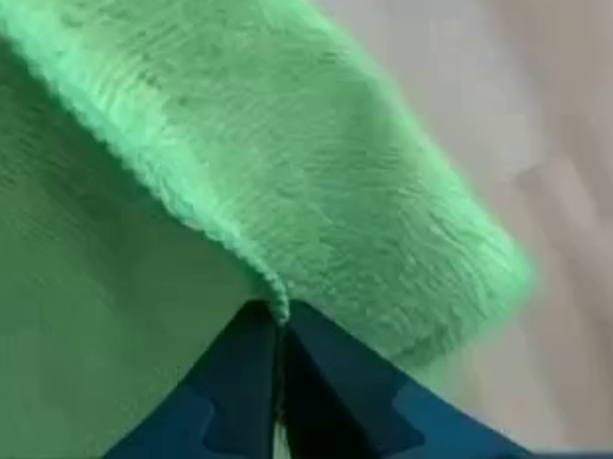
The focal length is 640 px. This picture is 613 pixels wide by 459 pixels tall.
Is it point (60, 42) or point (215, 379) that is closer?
point (215, 379)

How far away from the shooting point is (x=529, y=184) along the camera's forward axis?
150 mm

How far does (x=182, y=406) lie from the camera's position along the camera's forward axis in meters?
0.067

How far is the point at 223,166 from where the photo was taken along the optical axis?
12.3cm

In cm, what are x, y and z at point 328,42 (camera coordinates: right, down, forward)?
(0.4, -3.7, 12.9)

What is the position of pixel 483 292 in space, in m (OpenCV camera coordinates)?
(0.033, 0.012, 0.128)

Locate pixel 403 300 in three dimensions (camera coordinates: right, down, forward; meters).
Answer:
(0.017, 0.013, 0.123)

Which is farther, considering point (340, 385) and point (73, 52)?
point (73, 52)

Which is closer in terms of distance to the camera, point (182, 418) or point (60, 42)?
point (182, 418)

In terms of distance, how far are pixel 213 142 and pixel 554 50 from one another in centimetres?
8.5

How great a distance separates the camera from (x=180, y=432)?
0.062m

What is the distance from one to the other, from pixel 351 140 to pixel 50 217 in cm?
6.0

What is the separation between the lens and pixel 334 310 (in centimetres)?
12.1

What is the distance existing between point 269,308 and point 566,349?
7.8 centimetres

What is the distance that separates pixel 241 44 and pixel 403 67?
0.130ft

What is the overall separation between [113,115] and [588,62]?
11.0 cm

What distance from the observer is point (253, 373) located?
0.252 feet

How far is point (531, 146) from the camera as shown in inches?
5.97

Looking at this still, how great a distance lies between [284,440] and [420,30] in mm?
97

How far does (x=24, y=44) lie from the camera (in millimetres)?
115

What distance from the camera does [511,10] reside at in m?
0.154
